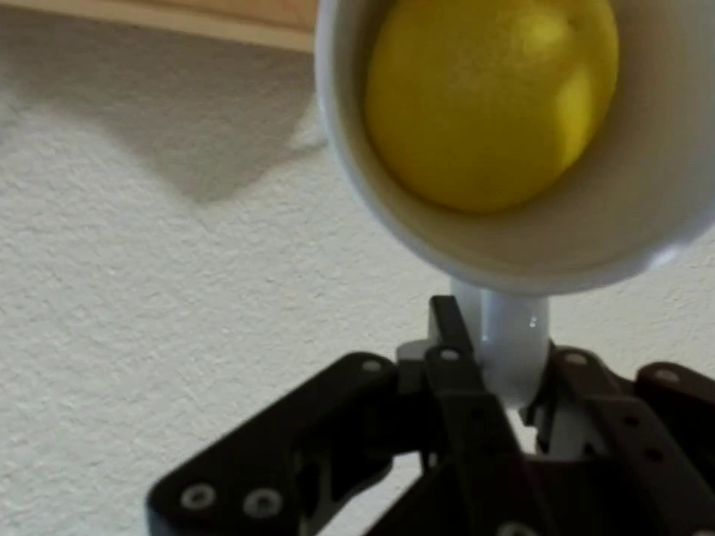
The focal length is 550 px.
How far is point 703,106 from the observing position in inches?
4.37

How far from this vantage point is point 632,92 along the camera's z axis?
12.9cm

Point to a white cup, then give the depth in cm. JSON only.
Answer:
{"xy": [710, 126], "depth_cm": 10.9}

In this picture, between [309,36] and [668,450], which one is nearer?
[668,450]

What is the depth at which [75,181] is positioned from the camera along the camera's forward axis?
38.4 cm

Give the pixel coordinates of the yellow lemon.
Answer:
(493, 103)

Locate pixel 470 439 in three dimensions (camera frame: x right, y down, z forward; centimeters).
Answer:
(1.9, 2.9, 9.0)

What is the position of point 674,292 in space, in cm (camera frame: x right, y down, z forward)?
(25.4, 2.0, 42.5)

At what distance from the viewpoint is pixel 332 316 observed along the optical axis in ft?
1.40

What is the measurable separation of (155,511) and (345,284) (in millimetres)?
356

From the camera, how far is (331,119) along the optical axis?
102 millimetres

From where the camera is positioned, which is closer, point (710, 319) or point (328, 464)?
point (328, 464)

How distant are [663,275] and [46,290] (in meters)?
0.45

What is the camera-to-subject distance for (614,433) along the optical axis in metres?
0.09

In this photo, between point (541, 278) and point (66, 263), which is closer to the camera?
point (541, 278)

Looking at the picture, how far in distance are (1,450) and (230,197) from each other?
0.701 feet

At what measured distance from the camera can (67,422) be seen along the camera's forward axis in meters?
0.34

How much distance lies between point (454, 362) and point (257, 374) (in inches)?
11.61

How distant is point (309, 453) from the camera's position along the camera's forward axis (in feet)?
0.32
